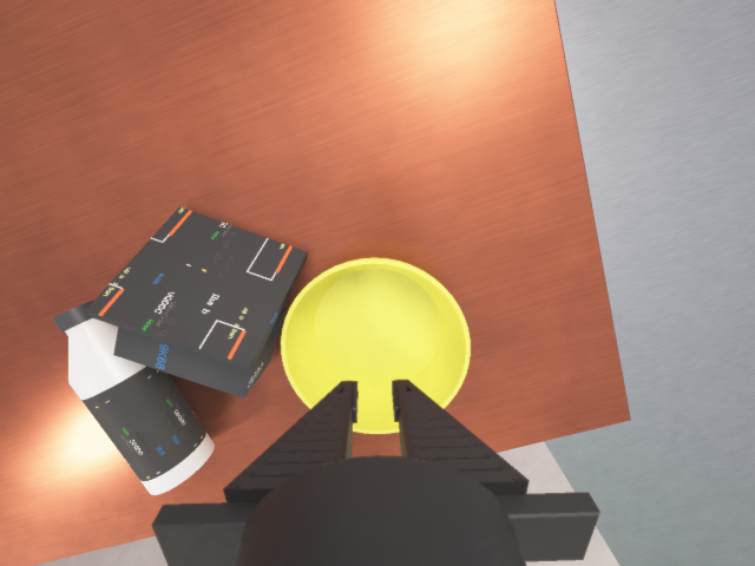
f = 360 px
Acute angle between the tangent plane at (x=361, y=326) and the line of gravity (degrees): 90
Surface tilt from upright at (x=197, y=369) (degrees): 90
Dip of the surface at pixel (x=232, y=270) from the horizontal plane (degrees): 51
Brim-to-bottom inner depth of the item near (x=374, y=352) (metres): 0.044
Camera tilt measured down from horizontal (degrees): 76
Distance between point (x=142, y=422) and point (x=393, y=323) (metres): 0.218
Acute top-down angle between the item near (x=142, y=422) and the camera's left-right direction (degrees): 65
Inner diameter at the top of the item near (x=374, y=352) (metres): 0.138
